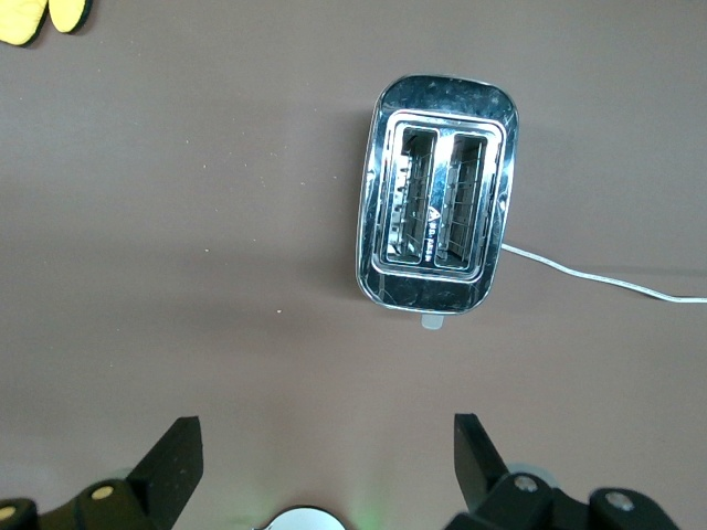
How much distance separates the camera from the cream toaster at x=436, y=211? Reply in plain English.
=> Roughly 44.8 centimeters.
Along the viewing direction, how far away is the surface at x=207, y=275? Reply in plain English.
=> It's about 64.6 centimeters away.
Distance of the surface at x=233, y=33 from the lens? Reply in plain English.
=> 58.9 centimeters or so.
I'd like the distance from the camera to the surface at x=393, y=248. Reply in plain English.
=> Approximately 46.2 centimeters.
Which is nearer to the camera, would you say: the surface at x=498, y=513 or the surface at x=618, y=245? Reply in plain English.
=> The surface at x=498, y=513 is closer to the camera.
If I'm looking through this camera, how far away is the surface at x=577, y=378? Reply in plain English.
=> Looks like 66.7 centimeters.
